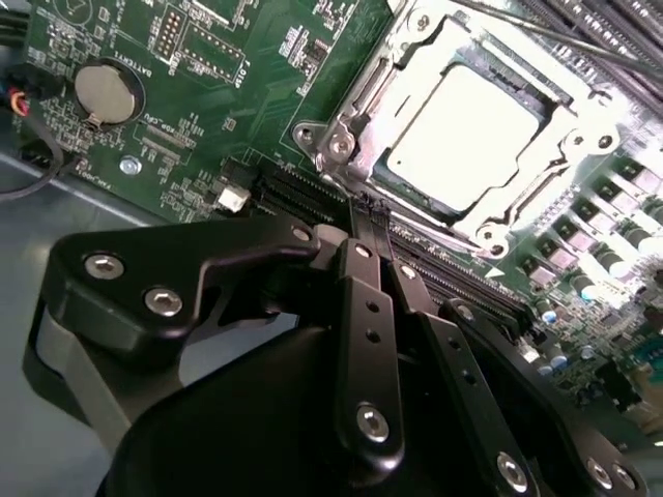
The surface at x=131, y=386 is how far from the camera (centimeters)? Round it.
About 7 cm
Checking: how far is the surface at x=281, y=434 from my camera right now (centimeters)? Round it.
About 6 cm
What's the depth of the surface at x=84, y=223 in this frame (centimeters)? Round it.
About 15 cm
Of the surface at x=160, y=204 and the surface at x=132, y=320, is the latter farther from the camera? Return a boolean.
False
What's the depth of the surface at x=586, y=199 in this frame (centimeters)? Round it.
About 16 cm
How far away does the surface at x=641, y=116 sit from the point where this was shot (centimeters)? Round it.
About 14 cm
